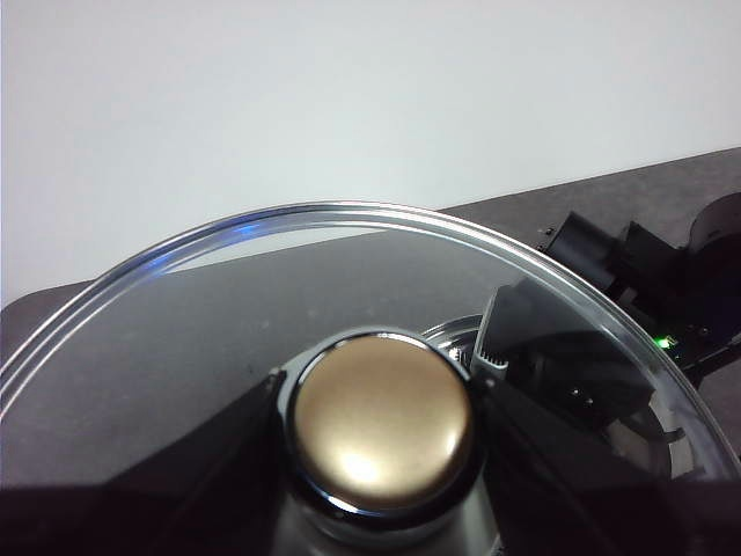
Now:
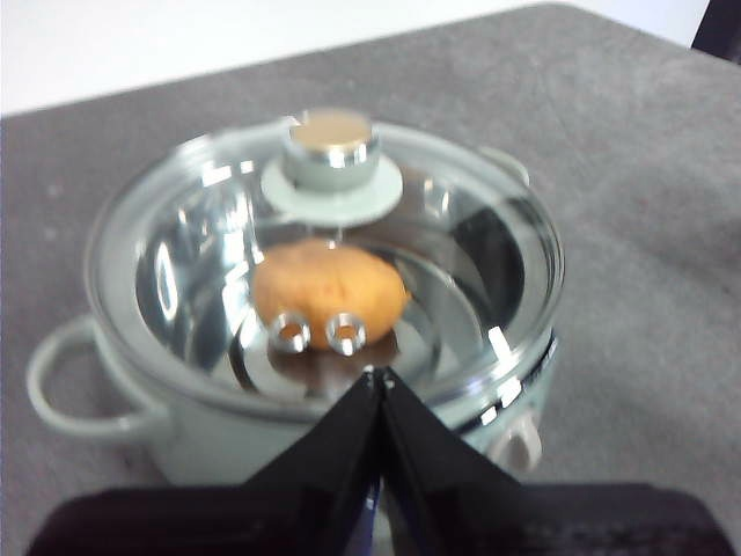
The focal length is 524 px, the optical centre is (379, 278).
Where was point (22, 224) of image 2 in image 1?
[293, 338]
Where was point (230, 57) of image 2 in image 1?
[443, 206]
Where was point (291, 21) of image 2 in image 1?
[495, 178]
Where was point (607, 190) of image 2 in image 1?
out of view
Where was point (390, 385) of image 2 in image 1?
on the gripper
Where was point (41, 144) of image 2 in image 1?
[305, 273]
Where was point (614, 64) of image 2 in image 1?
out of view
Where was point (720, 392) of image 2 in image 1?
out of view
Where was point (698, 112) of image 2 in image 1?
out of view
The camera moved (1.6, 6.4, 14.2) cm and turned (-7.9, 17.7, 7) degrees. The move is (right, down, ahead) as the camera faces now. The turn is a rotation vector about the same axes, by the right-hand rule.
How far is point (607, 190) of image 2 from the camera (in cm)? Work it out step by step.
In image 1: out of view, so can't triangulate
Estimated depth ≈ 56.4 cm
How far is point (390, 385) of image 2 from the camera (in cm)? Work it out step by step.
In image 1: it moves with the camera, so can't triangulate
Estimated depth ≈ 11.7 cm
